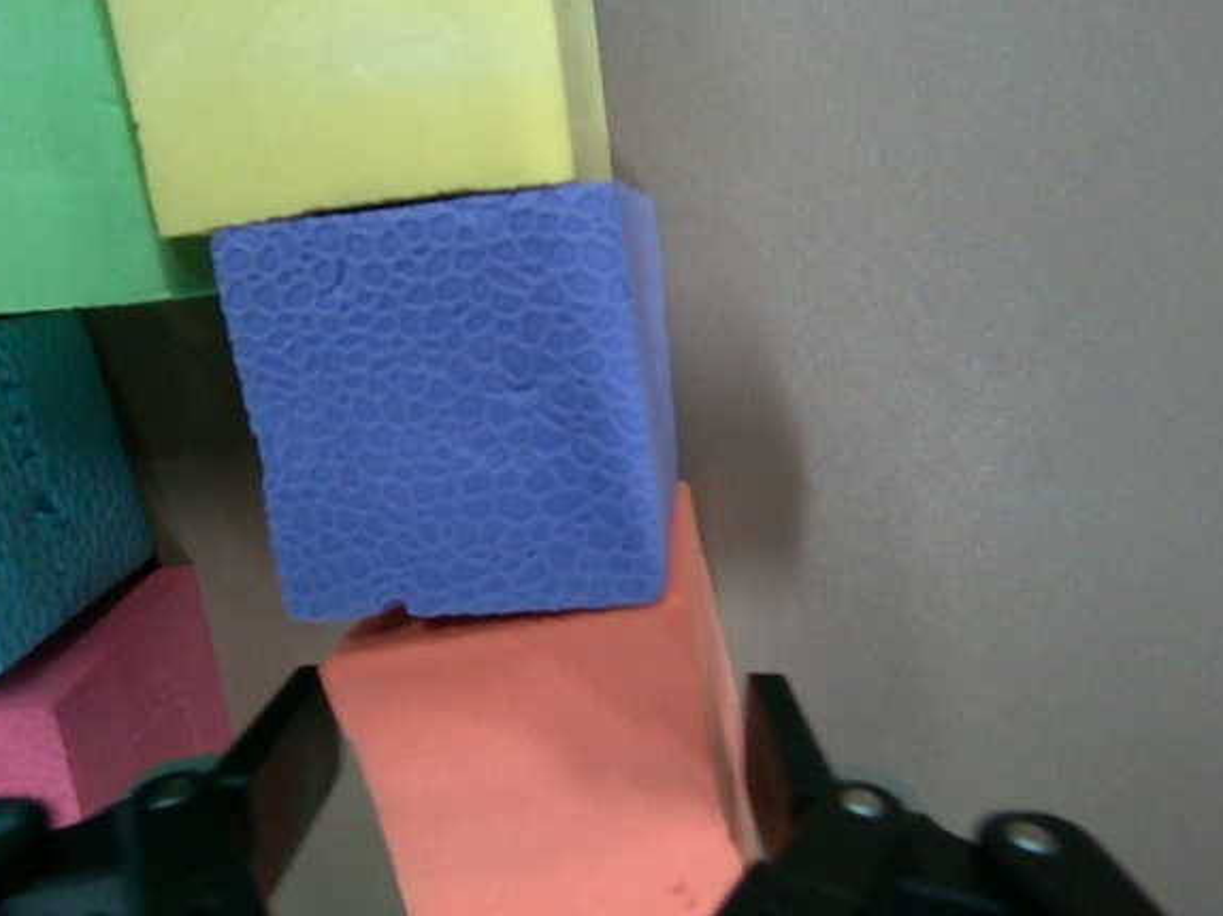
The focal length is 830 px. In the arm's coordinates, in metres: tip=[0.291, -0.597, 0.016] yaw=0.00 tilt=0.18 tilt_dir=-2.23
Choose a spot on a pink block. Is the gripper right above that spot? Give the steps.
Pink block: at (116, 697)
Where the gripper would land: (542, 726)
Offset right in the picture ≈ -0.076 m
Offset up in the picture ≈ 0.014 m
Picture right, in the arm's axes = (cos(yaw), sin(yaw)) = (cos(0.00), sin(0.00)) = (1.000, 0.000)
Picture up, in the arm's axes = (-sin(yaw), cos(yaw)) = (0.000, 1.000)
Move = offset right × picture right + offset up × picture up = -0.076 × (1.000, 0.000) + 0.014 × (0.000, 1.000) = (-0.076, 0.014) m
Target = tip + move = (0.291, -0.597) + (-0.076, 0.014) = (0.215, -0.583) m
Length of the move = √((-0.076)² + 0.014²) = 0.077 m
Lined up (within 0.02 m)? 0.077 ≥ 0.02, so no
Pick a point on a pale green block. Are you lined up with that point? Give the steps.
Pale green block: at (26, 201)
Where the gripper would land: (542, 726)
Offset right in the picture ≈ -0.062 m
Offset up in the picture ≈ 0.102 m
Picture right, in the arm's axes = (cos(yaw), sin(yaw)) = (cos(0.00), sin(0.00)) = (1.000, 0.000)
Picture up, in the arm's axes = (-sin(yaw), cos(yaw)) = (0.000, 1.000)
Move = offset right × picture right + offset up × picture up = -0.062 × (1.000, 0.000) + 0.102 × (0.000, 1.000) = (-0.062, 0.102) m
Target = tip + move = (0.291, -0.597) + (-0.062, 0.102) = (0.229, -0.495) m
Length of the move = √((-0.062)² + 0.102²) = 0.119 m
Lined up (within 0.02 m)? 0.119 ≥ 0.02, so no
